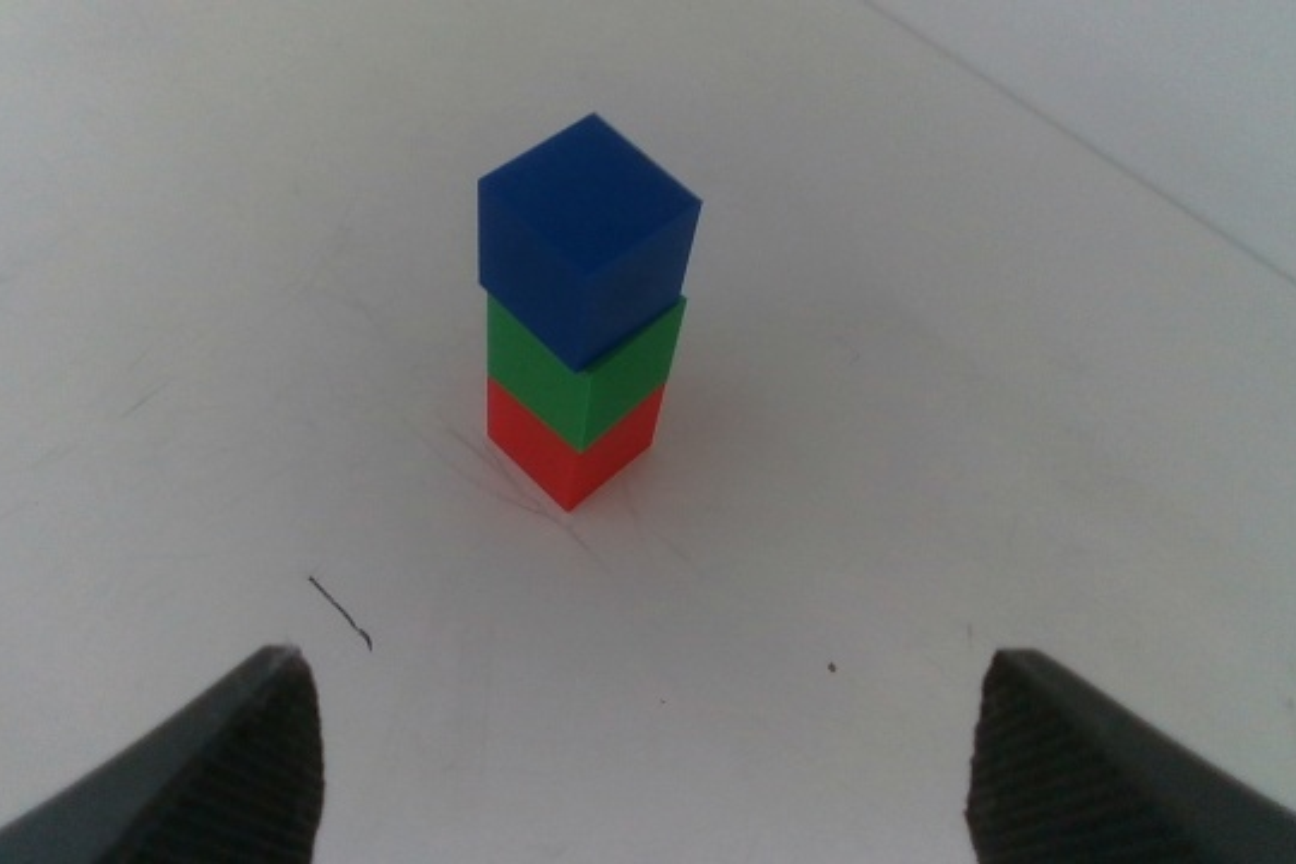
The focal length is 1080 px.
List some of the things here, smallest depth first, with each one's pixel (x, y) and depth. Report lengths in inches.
1. blue cube: [586, 238]; 12.6 in
2. green cube: [582, 406]; 14.6 in

